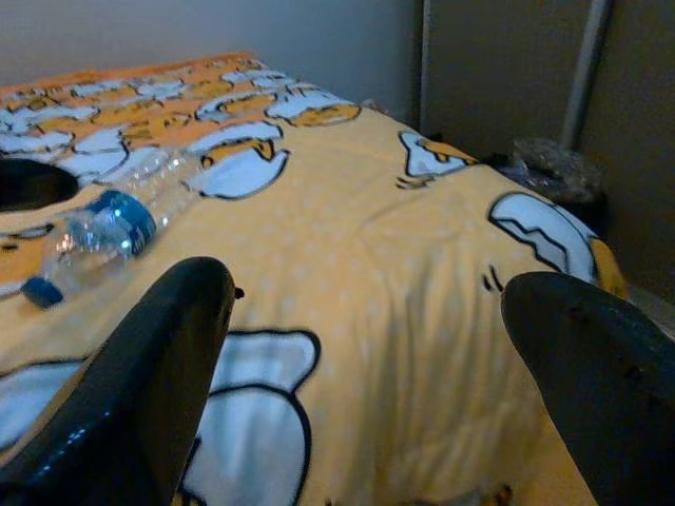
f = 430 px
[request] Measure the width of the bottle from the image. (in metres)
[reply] 0.061
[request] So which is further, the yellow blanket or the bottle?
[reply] bottle
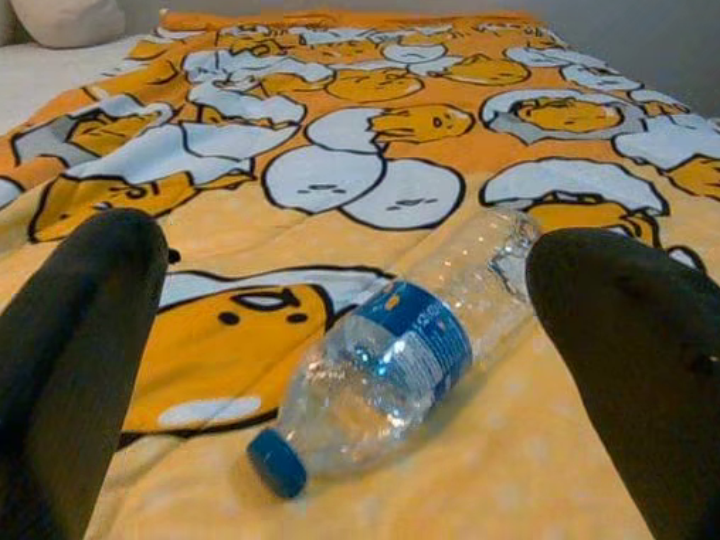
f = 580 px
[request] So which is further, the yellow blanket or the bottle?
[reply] yellow blanket
